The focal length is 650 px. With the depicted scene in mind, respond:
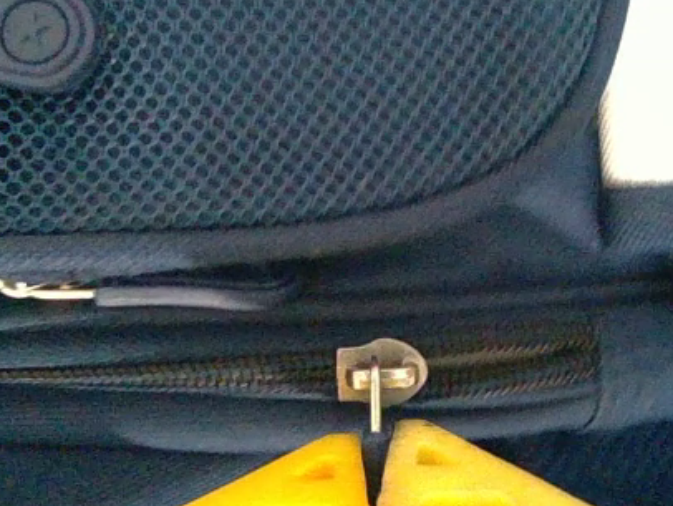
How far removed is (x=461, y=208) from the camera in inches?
3.69

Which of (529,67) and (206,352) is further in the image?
(206,352)

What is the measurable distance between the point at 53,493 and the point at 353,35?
0.319ft

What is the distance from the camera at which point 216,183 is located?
0.09m

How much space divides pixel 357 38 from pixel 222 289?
44mm

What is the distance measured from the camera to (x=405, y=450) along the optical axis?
8.2 centimetres

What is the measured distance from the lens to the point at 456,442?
0.08 metres

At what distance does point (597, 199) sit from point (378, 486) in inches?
2.34

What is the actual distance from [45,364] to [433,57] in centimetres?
8.1

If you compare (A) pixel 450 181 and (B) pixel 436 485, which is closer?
(B) pixel 436 485

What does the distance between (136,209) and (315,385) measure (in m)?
0.04

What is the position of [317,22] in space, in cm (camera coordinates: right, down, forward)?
(-0.3, -3.3, 9.2)

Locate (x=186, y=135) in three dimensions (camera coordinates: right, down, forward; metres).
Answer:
(-0.021, -0.017, 0.094)

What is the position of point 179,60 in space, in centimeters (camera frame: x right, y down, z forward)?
(-2.2, -2.7, 9.3)

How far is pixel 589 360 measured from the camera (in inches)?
4.29

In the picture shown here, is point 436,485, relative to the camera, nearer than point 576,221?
Yes

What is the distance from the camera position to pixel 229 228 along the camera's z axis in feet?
0.31

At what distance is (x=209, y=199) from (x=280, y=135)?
14mm

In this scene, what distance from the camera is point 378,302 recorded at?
112 millimetres

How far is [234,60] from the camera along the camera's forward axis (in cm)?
9.2

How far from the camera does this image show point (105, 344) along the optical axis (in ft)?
0.37
